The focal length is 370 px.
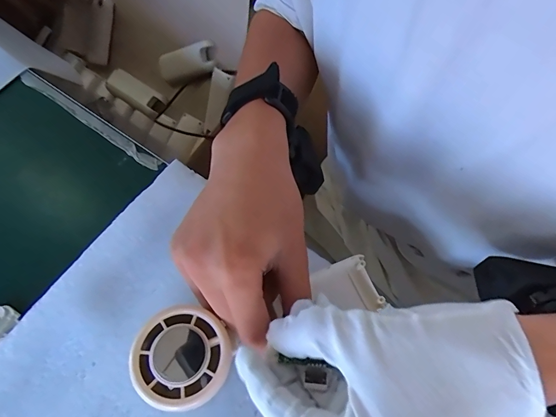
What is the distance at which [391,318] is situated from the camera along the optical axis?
0.167m

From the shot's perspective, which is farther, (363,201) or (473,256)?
(363,201)

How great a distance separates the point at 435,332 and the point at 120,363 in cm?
20.7

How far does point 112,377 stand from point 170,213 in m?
0.124

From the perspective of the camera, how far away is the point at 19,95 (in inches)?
14.58

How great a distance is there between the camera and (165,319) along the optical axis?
0.695ft

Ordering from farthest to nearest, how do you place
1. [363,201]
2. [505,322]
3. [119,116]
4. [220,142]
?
1. [119,116]
2. [363,201]
3. [220,142]
4. [505,322]

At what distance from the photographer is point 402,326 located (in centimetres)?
16.4

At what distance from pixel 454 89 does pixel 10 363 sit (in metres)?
0.339

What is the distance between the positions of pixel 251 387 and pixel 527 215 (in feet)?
0.631

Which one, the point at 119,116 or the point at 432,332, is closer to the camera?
the point at 432,332

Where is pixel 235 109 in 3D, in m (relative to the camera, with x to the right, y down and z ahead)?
(-0.031, -0.073, 0.270)

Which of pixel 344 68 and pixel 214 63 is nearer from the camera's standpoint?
pixel 344 68

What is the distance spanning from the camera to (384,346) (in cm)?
15.8

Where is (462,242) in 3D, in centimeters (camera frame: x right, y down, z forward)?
(14.5, 2.7, 28.7)

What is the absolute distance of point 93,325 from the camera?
0.861ft

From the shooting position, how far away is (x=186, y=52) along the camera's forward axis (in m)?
0.526

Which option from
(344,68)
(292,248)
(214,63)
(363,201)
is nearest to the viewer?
(292,248)

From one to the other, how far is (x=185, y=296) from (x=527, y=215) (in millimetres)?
237

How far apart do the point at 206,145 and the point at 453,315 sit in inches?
14.16

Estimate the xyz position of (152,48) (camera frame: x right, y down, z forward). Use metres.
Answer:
(-0.238, -0.302, 0.689)

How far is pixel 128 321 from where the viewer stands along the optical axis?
10.35 inches

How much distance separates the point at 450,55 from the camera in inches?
7.50
